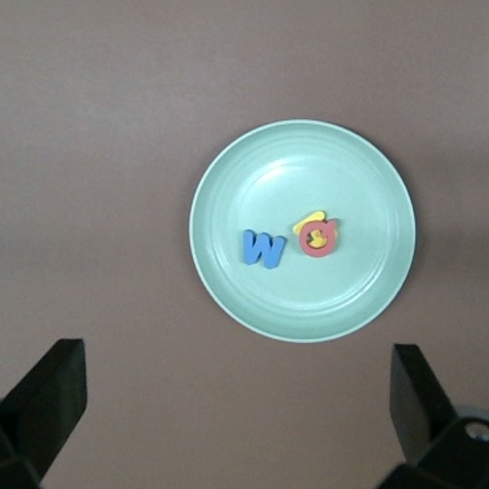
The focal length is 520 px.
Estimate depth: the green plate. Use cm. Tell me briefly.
Approximately 47.8 cm.

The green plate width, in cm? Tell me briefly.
Around 19.9 cm across.

